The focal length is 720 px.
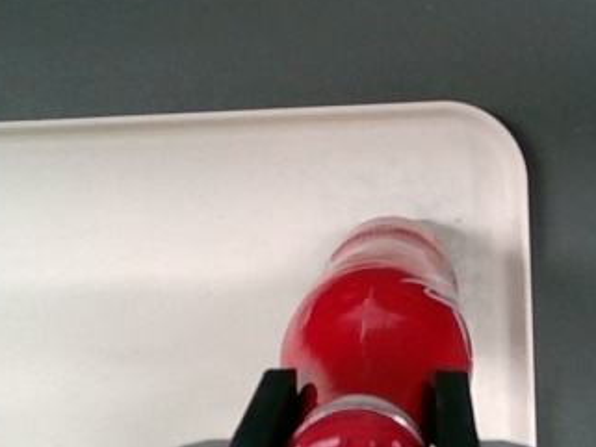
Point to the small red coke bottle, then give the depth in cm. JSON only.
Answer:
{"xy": [375, 347], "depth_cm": 15.3}

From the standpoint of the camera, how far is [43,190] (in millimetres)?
355

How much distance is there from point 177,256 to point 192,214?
0.068 feet

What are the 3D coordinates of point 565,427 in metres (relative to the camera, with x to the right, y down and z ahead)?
(0.116, 0.089, 0.304)

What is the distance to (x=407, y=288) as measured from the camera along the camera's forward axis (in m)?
0.17

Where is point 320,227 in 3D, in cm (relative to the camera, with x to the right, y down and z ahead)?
(1.1, 0.1, 32.4)

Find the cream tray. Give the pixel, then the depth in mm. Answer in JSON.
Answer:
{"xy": [41, 277], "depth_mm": 358}

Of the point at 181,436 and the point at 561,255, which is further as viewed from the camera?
the point at 181,436

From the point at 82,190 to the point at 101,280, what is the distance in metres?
0.04

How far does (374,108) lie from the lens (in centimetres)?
31.2

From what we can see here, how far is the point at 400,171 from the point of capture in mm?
314

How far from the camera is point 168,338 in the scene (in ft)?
1.13

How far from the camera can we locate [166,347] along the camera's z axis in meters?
0.34

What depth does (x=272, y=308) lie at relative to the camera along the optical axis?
0.33m

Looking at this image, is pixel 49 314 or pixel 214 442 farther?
pixel 49 314

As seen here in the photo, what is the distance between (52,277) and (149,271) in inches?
1.88

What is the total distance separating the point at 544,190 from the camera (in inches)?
11.82

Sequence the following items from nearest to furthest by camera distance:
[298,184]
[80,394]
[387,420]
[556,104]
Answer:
[387,420], [556,104], [298,184], [80,394]
